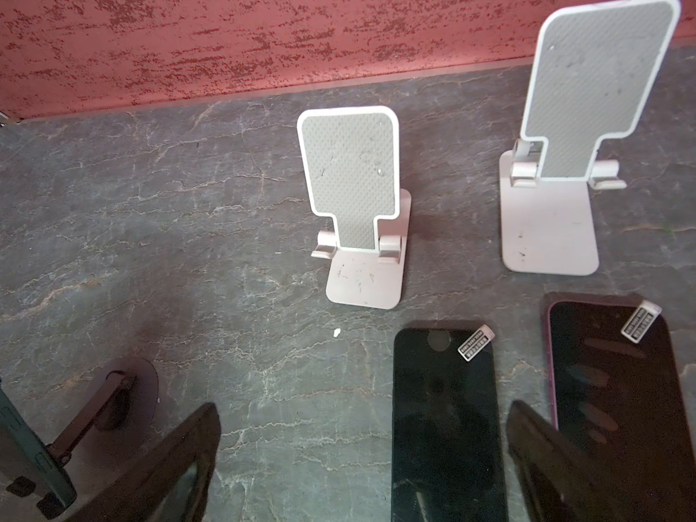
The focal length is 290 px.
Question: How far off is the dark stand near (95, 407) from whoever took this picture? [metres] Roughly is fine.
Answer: about 0.26 m

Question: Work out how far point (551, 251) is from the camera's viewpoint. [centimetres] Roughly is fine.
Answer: about 23 cm

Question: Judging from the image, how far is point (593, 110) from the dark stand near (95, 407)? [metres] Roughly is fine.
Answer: about 0.43 m

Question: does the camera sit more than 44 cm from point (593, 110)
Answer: no

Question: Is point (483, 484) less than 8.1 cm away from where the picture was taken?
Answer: no

